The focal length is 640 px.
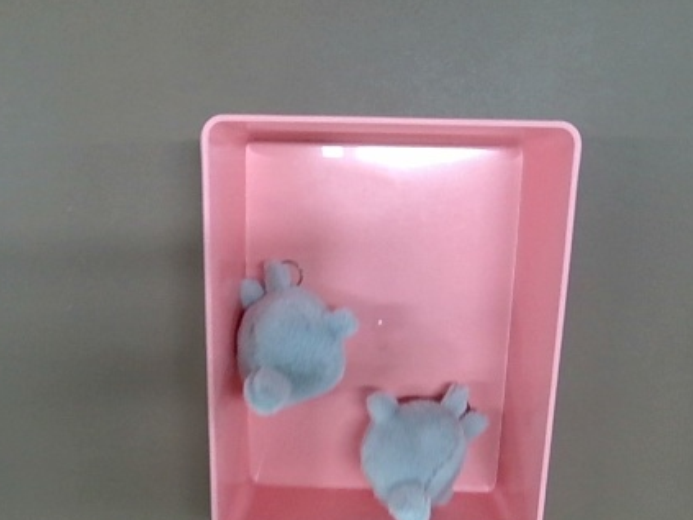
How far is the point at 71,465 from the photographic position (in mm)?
553

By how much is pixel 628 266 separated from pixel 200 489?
0.41 meters

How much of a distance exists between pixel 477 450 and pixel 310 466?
14.7 cm

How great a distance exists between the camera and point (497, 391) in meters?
0.54

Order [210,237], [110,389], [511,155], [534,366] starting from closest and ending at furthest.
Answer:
1. [210,237]
2. [534,366]
3. [511,155]
4. [110,389]

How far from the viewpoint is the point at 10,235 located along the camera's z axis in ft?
1.71

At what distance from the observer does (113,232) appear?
52.1cm

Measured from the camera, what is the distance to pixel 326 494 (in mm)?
541

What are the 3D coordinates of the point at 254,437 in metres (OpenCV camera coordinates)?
(-0.081, 0.156, 0.546)

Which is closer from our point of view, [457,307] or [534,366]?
[534,366]

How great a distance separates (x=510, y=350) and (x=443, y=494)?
13.0 centimetres

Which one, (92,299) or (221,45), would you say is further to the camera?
(92,299)

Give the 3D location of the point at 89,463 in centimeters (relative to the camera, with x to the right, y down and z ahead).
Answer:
(-23.1, 18.2, 55.2)

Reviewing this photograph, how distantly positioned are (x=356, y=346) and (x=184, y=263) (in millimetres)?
159

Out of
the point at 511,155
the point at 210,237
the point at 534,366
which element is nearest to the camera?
the point at 210,237

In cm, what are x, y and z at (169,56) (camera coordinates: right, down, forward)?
(-13.7, -15.6, 49.9)

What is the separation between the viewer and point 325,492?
1.783ft

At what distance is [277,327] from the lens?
0.46 m

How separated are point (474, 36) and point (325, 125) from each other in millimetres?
148

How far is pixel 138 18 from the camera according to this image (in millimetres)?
495

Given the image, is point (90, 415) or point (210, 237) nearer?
point (210, 237)

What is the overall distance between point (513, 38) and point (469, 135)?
0.308 feet

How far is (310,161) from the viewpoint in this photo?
1.668ft
